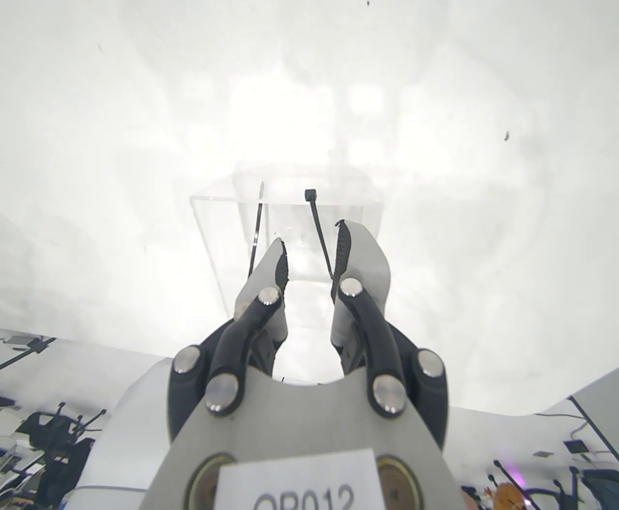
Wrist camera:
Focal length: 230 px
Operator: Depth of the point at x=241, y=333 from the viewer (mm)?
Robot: Looks like 68 millimeters.
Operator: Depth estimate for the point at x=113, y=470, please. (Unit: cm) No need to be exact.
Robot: I'd say 34 centimeters.
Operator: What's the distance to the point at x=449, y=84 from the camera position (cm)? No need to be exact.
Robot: The depth is 10 centimeters.
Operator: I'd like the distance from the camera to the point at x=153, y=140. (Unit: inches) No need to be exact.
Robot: Roughly 5 inches.
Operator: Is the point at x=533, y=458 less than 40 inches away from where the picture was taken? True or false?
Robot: False.
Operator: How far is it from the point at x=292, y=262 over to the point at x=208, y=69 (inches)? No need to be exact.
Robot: Around 5 inches.
